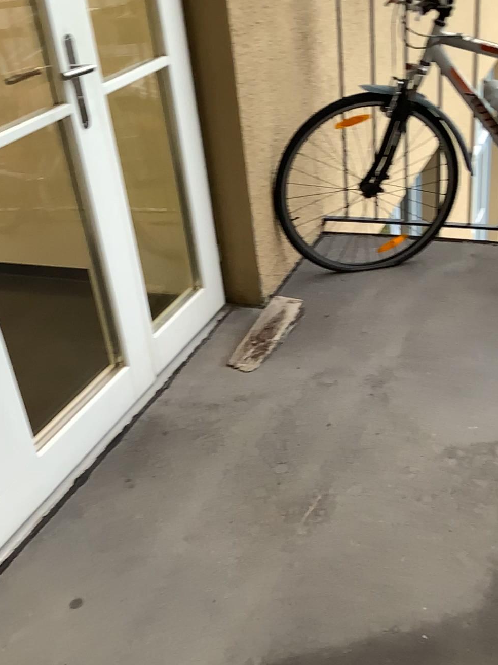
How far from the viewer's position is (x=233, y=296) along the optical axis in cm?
295

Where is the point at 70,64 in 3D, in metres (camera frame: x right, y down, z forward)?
(-0.45, -0.68, 2.05)

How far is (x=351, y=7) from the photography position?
314 centimetres

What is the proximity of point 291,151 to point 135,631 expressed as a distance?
1.77m

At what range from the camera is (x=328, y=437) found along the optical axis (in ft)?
7.42

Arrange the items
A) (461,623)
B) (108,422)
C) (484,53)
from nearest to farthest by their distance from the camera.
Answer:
1. (461,623)
2. (108,422)
3. (484,53)

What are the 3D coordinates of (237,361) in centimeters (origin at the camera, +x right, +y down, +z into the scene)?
(-4, 9, 266)

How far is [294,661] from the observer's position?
1617 millimetres

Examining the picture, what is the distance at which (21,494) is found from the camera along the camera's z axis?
2.00 m

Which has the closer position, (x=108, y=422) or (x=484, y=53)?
(x=108, y=422)

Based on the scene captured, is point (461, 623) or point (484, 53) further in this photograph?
point (484, 53)

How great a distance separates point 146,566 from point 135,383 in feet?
2.28

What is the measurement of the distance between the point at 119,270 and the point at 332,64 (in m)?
1.43

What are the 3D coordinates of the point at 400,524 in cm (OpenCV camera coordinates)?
(37, 46, 193)

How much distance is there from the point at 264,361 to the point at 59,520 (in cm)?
89

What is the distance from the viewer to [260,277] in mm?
2977

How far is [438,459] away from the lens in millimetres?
2120

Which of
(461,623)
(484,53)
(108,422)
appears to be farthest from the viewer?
(484,53)

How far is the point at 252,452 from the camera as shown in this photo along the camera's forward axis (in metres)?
2.24

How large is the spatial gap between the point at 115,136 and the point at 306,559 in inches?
70.5

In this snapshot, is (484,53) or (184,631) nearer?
(184,631)

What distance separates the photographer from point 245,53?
2667mm

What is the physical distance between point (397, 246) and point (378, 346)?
70 cm
